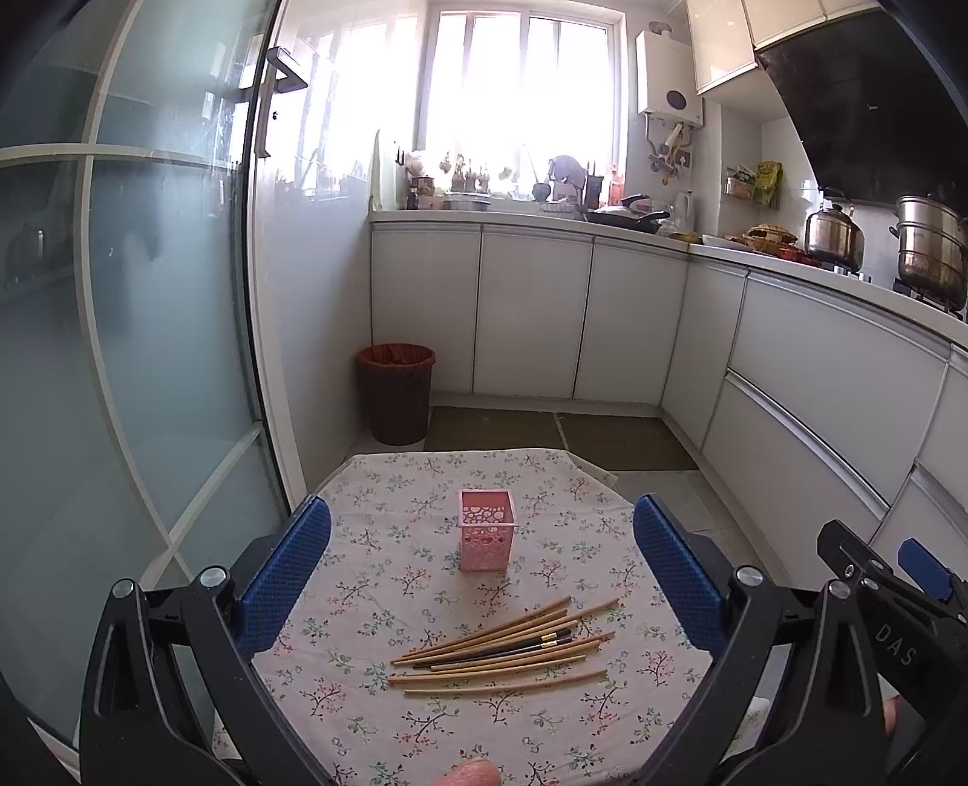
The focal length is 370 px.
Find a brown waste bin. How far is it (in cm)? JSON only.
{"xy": [391, 372], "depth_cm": 113.7}
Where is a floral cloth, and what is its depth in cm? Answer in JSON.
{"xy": [388, 591], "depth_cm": 45.8}
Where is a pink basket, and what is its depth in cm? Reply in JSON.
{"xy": [495, 525], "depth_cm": 46.5}
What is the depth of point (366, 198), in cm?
111.9
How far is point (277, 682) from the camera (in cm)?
29.0
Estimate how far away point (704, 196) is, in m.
1.432
